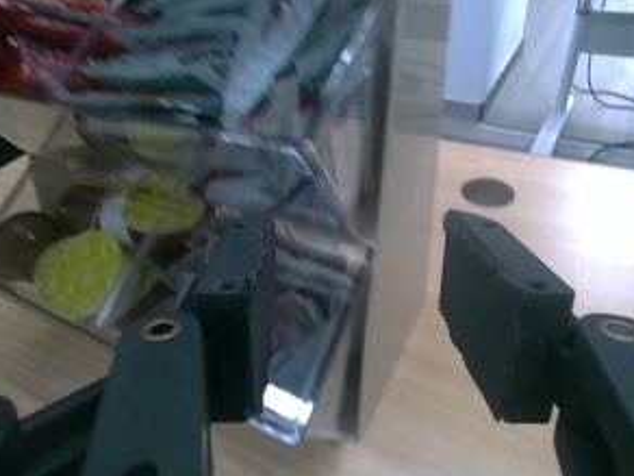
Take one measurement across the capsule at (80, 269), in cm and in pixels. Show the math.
Physical size ≈ 5.2 cm
Opposite edges: (50, 304), (110, 235)
Size in pixels = √((110 − 50)² + (304 − 235)²) = 91 px
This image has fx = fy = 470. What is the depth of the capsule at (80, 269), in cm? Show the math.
Depth = focal length × physical size ÷ size in pixels = 470 × 5.2 ÷ 91 = 26.9 cm
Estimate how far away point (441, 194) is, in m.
0.461
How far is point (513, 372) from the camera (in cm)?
7.0
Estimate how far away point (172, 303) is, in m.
0.271
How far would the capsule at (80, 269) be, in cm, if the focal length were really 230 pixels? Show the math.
Depth = focal length × physical size ÷ size in pixels = 230 × 5.2 ÷ 91 = 13.1 cm
